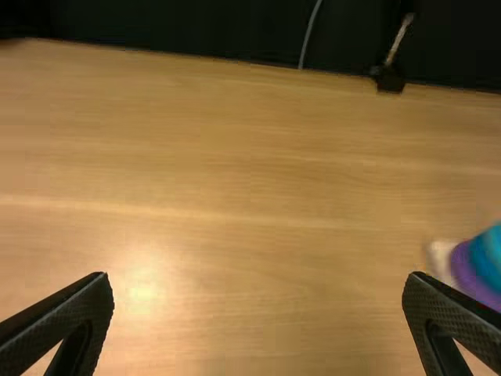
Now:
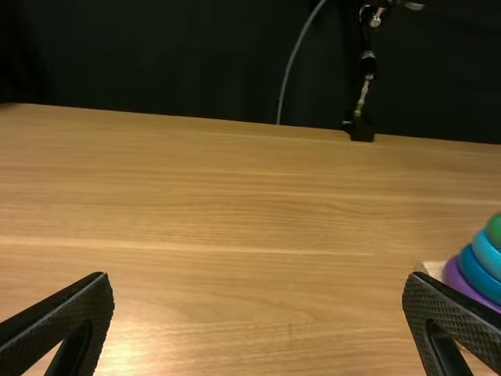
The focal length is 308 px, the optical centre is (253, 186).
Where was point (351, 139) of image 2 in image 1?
[378, 89]
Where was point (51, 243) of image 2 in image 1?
[71, 206]
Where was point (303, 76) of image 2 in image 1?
[331, 14]
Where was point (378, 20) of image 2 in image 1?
out of view
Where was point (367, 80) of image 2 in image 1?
[403, 23]
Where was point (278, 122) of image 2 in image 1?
[300, 66]
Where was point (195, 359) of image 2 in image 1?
[207, 327]
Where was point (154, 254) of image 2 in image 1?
[169, 222]
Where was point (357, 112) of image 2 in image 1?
[387, 60]
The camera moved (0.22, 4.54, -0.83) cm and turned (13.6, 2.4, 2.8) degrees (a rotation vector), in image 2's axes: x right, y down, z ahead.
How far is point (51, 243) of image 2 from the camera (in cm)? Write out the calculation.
Match in image 1: (71, 206)
Lens distortion: small
Without the rotation = (71, 206) rotated by (-13.6, -2.4, -2.8) degrees = (47, 294)
Disparity in y = 294 − 243 = 51 px
Pixels from centre = 294 − 186 = 108 px
Depth = (focal length × move down − pixels from centre × move ahead) / disparity = (308 × 4.54 − 108 × (-0.83)) / 51 = (1398.32 − (-89.64)) / 51 = 1487.96 / 51 = 29.2 cm
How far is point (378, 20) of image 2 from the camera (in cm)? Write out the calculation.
Match in image 1: out of view, so can't triangulate
Estimated depth ≈ 47.8 cm
